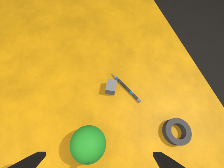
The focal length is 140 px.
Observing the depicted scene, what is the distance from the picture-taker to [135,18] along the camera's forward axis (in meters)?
0.435

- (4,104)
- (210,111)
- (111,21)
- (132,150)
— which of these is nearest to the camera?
(132,150)

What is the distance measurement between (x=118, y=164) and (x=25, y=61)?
329 mm

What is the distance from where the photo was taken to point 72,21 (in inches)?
16.34

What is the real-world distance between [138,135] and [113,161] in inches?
2.87

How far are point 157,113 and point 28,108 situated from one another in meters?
0.293

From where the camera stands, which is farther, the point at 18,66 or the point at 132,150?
the point at 18,66

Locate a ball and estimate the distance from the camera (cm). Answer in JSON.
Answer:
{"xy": [88, 145], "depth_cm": 22.6}

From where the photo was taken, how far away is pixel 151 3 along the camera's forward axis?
46.8 cm

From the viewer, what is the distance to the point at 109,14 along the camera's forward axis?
435 millimetres

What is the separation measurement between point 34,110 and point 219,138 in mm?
417

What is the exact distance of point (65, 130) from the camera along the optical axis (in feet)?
0.966

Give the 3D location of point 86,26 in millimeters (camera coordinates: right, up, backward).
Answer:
(-76, 170, -410)

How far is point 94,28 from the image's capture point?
1.344 feet

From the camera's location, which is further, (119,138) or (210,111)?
(210,111)

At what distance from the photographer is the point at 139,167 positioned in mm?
277

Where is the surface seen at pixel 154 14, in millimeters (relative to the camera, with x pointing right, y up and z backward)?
(139, 225, -448)

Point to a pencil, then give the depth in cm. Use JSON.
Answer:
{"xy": [127, 88], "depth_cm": 33.3}

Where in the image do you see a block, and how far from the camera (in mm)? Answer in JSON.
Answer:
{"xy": [111, 87], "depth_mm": 312}

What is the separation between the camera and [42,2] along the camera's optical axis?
1.437 ft
